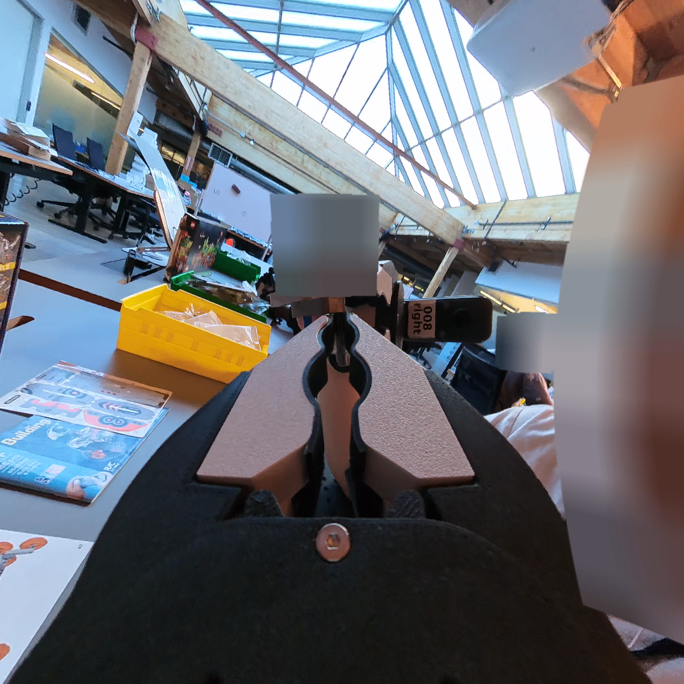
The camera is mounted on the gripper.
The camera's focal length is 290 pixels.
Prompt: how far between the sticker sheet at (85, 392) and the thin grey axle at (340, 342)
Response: About 484 millimeters

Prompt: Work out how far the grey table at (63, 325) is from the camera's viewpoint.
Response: About 549 millimeters

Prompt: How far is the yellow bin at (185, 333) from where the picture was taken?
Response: About 563 millimeters

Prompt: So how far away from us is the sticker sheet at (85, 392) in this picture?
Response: About 425 millimeters

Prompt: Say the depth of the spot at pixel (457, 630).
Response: About 41 millimeters

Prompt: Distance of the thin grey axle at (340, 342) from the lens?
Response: About 133 millimeters

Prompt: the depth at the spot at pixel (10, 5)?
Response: About 3956 millimeters

